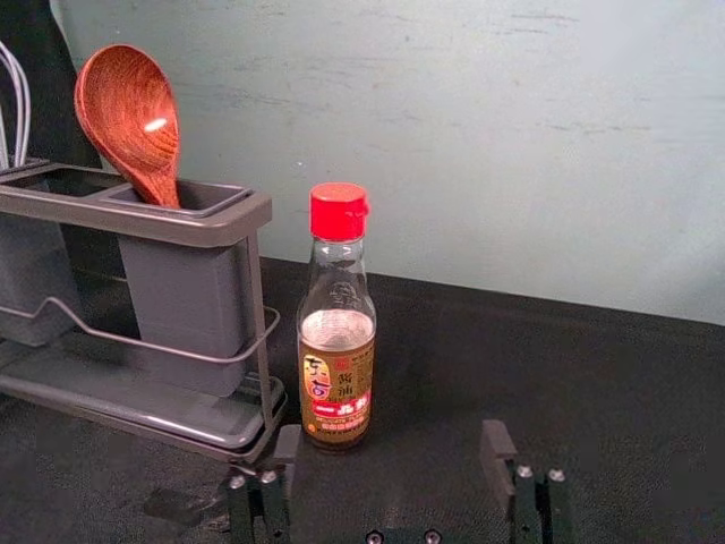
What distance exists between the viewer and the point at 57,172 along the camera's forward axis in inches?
10.98

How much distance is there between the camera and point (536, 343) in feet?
1.317

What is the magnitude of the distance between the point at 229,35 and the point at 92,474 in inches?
27.13

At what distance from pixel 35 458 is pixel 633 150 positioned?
2.585 ft

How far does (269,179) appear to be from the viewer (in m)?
0.827

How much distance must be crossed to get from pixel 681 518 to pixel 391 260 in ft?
2.027

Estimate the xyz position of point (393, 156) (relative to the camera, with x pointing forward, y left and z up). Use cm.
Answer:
(75.6, -5.4, 19.7)

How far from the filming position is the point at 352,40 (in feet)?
2.259

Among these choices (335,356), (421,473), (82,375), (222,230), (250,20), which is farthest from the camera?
(250,20)

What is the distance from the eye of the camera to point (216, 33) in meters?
0.730

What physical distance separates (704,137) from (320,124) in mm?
581

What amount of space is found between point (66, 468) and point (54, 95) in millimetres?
771

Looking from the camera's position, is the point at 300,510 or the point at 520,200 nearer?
the point at 300,510

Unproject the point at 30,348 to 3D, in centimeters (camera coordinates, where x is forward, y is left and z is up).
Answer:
(35.6, 26.7, -6.1)

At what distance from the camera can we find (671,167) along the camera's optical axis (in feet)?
2.182

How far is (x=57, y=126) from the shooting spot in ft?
2.660

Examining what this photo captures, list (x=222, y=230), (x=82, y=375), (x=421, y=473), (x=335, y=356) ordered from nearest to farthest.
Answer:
(x=222, y=230)
(x=335, y=356)
(x=421, y=473)
(x=82, y=375)

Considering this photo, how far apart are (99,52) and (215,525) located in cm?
25.7

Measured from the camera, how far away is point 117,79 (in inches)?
9.24

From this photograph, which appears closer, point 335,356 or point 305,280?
point 335,356

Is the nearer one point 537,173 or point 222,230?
point 222,230

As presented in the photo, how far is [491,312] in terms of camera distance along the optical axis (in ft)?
1.461

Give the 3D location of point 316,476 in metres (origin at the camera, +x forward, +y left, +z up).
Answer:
(0.281, 0.029, -0.129)
